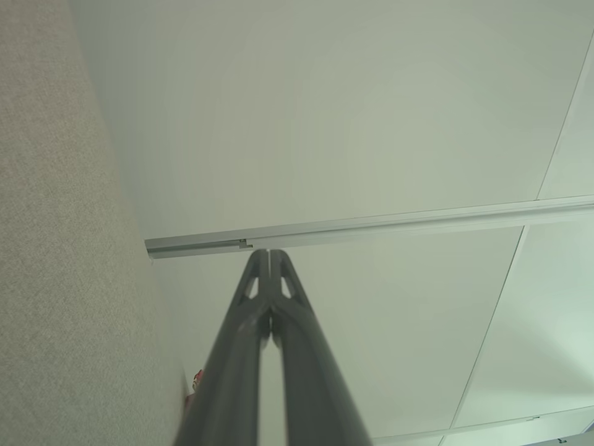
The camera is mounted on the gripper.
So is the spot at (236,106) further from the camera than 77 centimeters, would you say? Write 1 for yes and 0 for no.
0
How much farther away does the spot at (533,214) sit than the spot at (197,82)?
18.9 centimeters
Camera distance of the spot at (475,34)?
47.1 centimeters
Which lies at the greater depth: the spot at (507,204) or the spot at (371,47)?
the spot at (507,204)
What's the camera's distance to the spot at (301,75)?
47.2 centimeters
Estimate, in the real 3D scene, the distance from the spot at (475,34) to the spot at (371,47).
16.3 centimeters
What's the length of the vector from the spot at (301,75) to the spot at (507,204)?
47.5 centimeters
